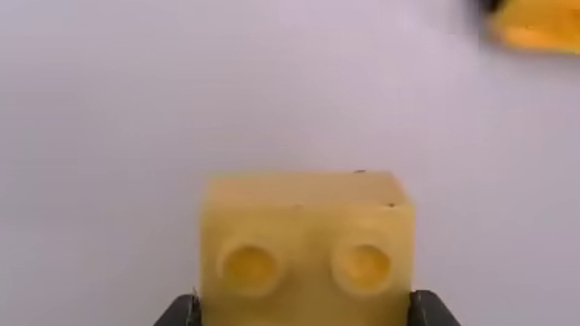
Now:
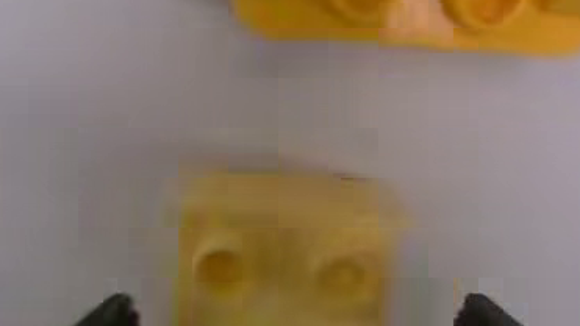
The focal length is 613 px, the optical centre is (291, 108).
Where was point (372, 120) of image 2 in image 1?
[555, 102]
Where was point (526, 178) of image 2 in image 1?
out of view
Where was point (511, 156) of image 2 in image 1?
out of view
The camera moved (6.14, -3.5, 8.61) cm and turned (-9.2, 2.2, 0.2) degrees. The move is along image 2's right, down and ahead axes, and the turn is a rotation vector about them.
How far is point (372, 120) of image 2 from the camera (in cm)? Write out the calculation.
In image 1: (555, 102)
Lens distortion: small
Corrected for the turn = (555, 102) rotated by (9.2, -2.2, -0.2) degrees = (531, 3)
Shift in x = 531 - 372 = 159 px
Pixels from centre = 531 - 291 = 240 px
Depth = (focal length * move right - pixels from centre * move ahead) / shift = (613 * 6.14 - 240 * 8.61) / 159 = (3763.82 - 2066.4) / 159 = 1697.42 / 159 = 10.7 cm
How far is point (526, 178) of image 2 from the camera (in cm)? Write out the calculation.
In image 1: out of view, so can't triangulate
Depth by eye ≈ 10.7 cm
